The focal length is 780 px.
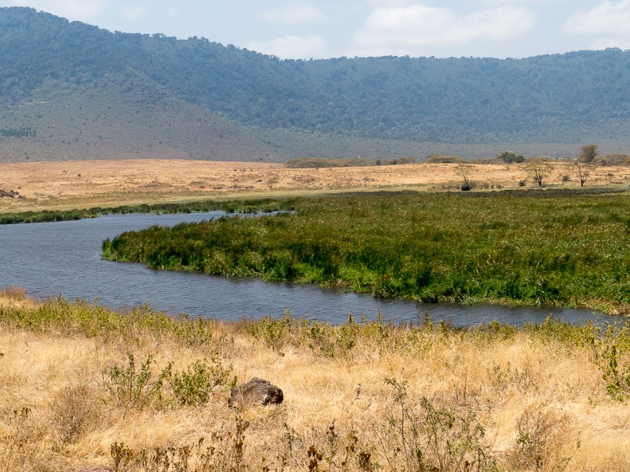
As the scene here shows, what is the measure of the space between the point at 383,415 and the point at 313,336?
6142 mm

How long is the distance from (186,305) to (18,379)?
14.6m

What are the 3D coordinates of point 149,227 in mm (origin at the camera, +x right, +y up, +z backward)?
(-10530, 532, -49943)

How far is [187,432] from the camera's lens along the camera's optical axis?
9.00 meters

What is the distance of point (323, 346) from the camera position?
583 inches

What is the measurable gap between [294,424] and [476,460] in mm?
2897

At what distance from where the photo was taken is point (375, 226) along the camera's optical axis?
137 feet

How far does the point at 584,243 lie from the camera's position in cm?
3194

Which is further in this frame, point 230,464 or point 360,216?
point 360,216

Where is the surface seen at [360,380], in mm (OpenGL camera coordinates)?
(713, -2223, -11931)

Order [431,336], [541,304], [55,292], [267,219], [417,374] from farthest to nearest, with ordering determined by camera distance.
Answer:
[267,219] → [55,292] → [541,304] → [431,336] → [417,374]

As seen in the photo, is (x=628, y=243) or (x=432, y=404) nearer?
(x=432, y=404)

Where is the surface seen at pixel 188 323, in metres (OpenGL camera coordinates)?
(-2.76, -1.92, -17.17)

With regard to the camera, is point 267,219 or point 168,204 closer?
point 267,219

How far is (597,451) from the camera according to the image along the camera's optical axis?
7.86 meters

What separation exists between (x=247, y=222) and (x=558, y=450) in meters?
39.7

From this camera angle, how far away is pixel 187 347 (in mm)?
14319

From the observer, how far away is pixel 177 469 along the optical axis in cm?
686

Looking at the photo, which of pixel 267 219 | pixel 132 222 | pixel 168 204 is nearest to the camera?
pixel 267 219

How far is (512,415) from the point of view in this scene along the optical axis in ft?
31.3

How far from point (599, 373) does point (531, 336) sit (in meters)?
3.12

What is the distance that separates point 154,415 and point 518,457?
14.7 feet

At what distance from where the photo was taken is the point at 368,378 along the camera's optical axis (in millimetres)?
12051
